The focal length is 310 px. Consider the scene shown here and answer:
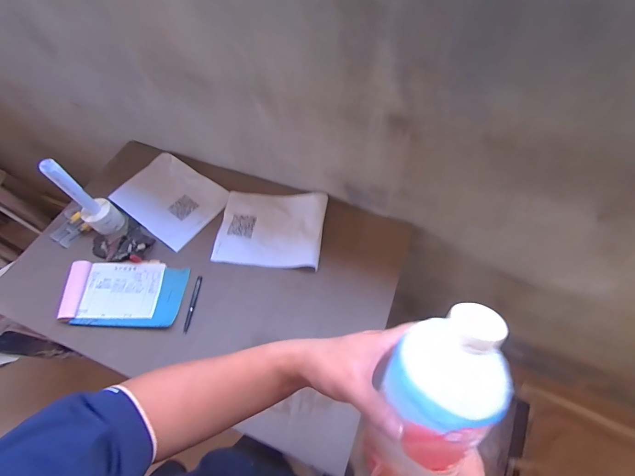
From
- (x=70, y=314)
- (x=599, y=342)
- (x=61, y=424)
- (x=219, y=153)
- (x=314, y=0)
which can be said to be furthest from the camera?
(x=599, y=342)

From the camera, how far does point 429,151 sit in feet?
1.946

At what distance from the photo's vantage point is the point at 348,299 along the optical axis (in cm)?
78.4

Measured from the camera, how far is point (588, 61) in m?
0.388

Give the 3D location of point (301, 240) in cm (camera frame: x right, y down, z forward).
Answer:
(-3.9, 0.7, 74.9)

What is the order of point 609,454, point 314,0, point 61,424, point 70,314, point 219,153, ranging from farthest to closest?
point 609,454 → point 219,153 → point 70,314 → point 314,0 → point 61,424

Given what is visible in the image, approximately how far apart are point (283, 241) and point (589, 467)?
4.682ft

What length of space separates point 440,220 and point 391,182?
0.165 metres

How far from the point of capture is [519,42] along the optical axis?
395mm

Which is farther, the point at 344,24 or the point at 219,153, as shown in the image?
the point at 219,153

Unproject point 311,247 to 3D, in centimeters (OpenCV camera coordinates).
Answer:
(-1.4, 2.3, 73.3)

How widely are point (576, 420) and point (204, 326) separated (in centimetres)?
142.8

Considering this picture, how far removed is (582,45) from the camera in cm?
37.7

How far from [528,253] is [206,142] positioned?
2.690ft

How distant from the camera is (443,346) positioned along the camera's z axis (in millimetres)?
235

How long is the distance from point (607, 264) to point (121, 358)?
1.041 metres

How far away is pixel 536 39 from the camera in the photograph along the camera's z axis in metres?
0.387

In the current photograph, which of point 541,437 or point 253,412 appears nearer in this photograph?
point 253,412

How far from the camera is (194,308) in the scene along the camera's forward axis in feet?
2.245

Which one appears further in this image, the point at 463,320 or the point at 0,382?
the point at 0,382

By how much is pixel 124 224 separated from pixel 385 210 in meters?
0.668

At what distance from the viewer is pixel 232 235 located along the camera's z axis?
778mm

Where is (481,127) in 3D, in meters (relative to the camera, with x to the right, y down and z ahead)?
(0.271, -0.183, 0.513)
